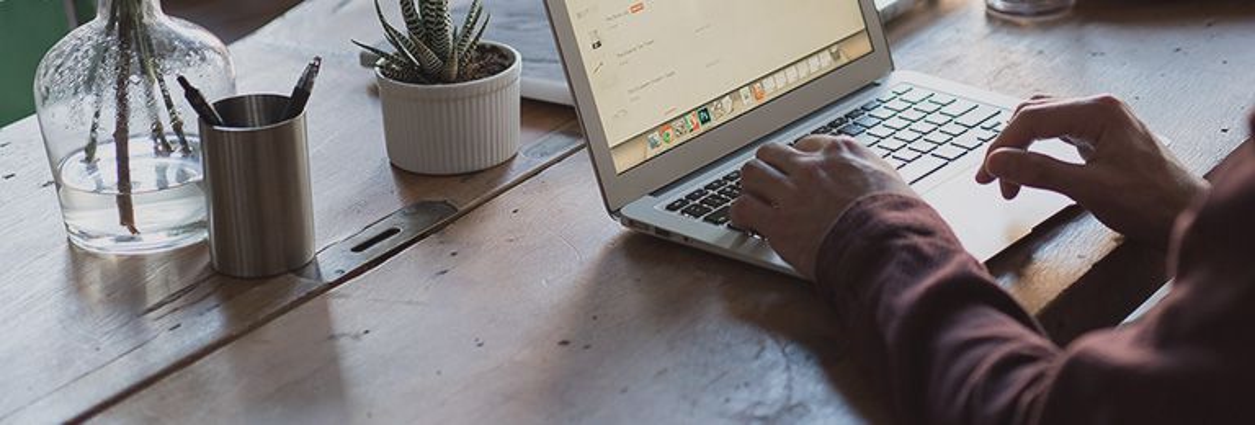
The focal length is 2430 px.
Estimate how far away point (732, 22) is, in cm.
147.8
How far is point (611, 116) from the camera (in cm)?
139.5
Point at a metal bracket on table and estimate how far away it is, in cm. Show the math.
Location: (378, 241)
Edge pixels: (303, 277), (451, 205)
Size in the image = sqrt((451 - 303)**2 + (277 - 205)**2) = 165 px
True size ~ 9.5 cm
Depth = focal length * true size / size in the image = 2430 * 9.5 / 165 = 139.9 cm
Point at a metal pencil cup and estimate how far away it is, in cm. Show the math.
Location: (257, 188)
Edge pixels: (252, 95), (262, 277)
Size in the image = sqrt((262 - 252)**2 + (277 - 95)**2) = 182 px
True size ~ 9.9 cm
Depth = focal length * true size / size in the image = 2430 * 9.9 / 182 = 132.2 cm
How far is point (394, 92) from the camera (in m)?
1.47
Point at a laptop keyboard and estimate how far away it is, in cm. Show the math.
Location: (881, 131)
Edge pixels: (665, 206), (1005, 111)
Size in the image = sqrt((1005 - 665)**2 + (206 - 111)**2) = 353 px
True size ~ 21.9 cm
Depth = focal length * true size / size in the image = 2430 * 21.9 / 353 = 150.8 cm
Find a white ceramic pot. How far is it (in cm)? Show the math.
Location: (453, 121)
Edge pixels: (384, 134), (518, 108)
Size in the image = sqrt((518 - 384)**2 + (134 - 108)**2) = 136 px
True size ~ 8.4 cm
Depth = focal length * true size / size in the image = 2430 * 8.4 / 136 = 150.1 cm
